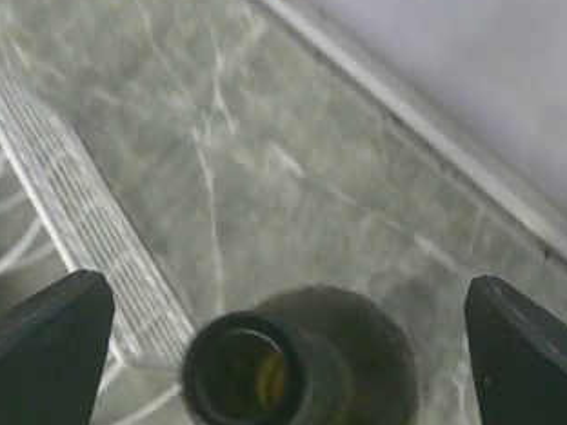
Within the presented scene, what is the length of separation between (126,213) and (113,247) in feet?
0.254

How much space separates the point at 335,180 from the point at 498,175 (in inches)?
4.05

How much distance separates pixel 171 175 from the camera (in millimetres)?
511

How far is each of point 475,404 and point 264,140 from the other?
0.673 feet

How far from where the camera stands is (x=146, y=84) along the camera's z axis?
53.2cm

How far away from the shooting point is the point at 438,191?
47.6 cm

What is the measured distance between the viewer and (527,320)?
11.4 cm

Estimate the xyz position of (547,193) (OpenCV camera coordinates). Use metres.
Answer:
(0.162, -0.012, 0.477)

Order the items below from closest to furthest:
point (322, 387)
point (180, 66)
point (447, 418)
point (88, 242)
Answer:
point (322, 387), point (88, 242), point (447, 418), point (180, 66)

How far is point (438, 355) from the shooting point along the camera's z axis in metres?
0.451

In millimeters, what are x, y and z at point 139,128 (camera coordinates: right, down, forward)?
(-95, -56, 525)

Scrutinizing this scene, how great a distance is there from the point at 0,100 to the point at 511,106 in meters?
0.267

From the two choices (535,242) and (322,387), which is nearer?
(322,387)

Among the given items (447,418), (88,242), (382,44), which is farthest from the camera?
(382,44)

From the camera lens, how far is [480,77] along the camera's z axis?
0.427m

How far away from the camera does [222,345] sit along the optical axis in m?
0.178

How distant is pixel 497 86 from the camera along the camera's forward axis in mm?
419

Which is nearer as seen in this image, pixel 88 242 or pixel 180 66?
pixel 88 242

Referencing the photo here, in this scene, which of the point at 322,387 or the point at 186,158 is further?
the point at 186,158

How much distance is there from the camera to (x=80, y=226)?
0.395 m

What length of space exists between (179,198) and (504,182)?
0.205m

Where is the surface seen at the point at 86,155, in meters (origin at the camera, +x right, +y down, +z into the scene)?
(-0.128, -0.038, 0.517)

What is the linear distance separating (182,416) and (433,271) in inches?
6.71
